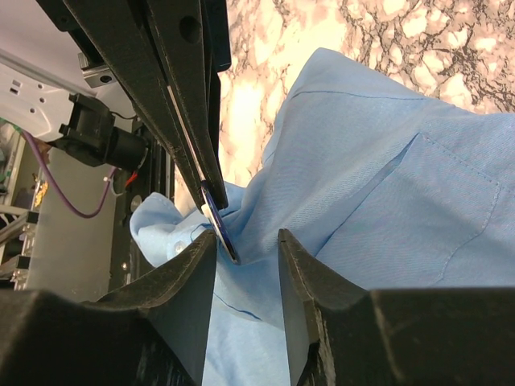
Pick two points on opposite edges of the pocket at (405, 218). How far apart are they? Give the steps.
Physical size ≈ 5.6 cm
Opposite edges: (373, 190), (450, 257)
Apparent size = √((450 − 373)² + (257 − 190)²) = 102 px
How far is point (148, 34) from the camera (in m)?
0.117
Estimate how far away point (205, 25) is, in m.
0.143
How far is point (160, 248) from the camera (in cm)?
21.7
